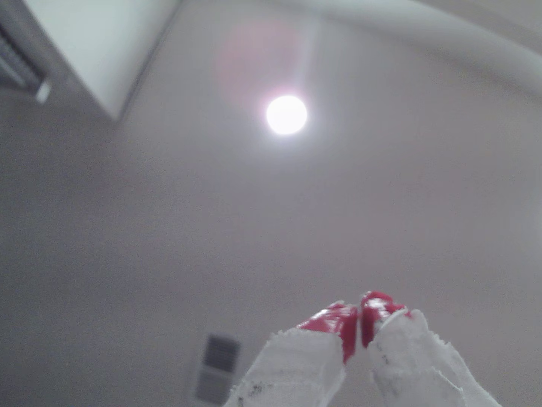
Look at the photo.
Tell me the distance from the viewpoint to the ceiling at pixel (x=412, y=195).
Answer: 114.5cm
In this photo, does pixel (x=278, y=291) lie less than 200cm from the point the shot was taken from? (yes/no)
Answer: yes
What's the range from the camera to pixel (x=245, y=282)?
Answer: 111.0cm
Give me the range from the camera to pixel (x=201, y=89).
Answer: 120.4cm
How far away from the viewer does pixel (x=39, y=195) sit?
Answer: 115.7cm
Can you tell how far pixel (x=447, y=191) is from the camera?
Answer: 114.6cm
